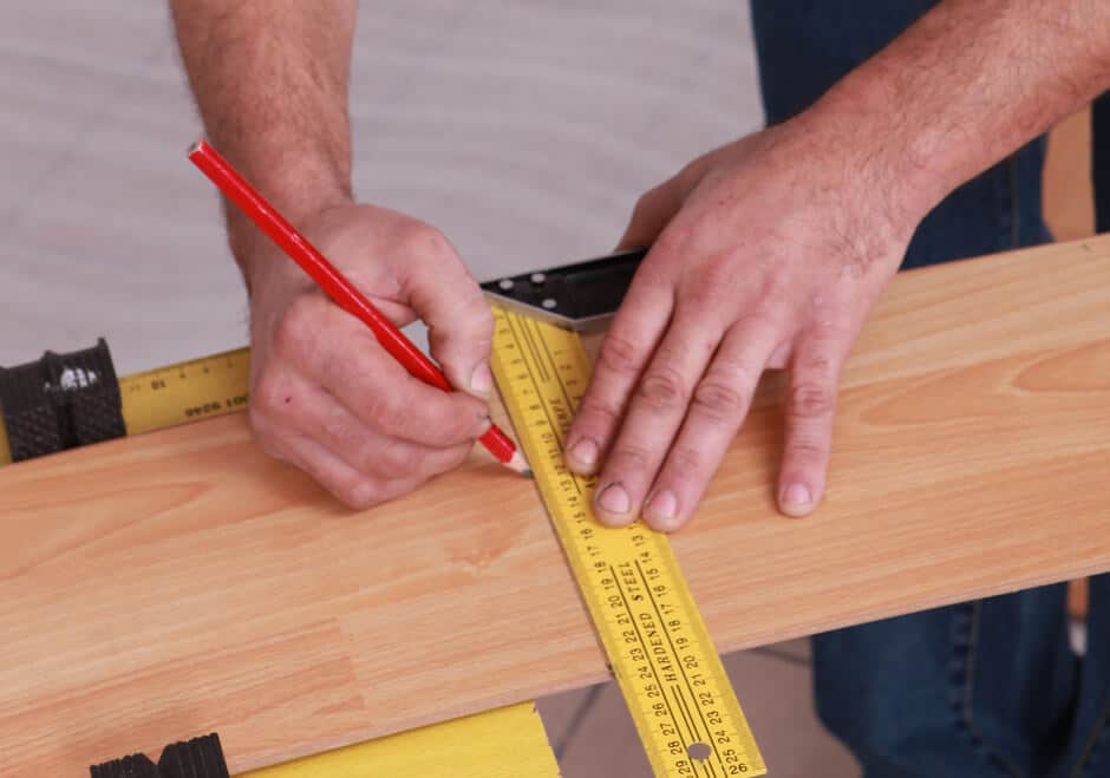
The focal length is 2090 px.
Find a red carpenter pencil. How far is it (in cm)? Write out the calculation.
Location: (338, 285)
Opposite edges: (194, 145), (527, 471)
Apparent size = sqrt((527 - 194)^2 + (471 - 145)^2) = 466 px
Physical size: about 17.5 cm
Depth = focal length * physical size / apparent size = 2090 * 17.5 / 466 = 78.5 cm
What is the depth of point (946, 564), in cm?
76.7
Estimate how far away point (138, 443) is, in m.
0.844
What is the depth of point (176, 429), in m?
0.852
